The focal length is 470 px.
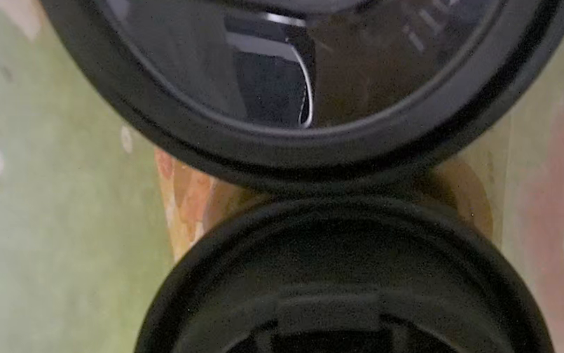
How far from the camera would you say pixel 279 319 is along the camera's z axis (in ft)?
0.25

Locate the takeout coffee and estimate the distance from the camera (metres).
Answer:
[342, 340], 0.081 metres

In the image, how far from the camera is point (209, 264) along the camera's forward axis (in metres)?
0.10

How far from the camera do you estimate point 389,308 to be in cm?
7.6

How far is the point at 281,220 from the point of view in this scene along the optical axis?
0.303 feet

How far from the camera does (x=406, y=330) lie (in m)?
0.08
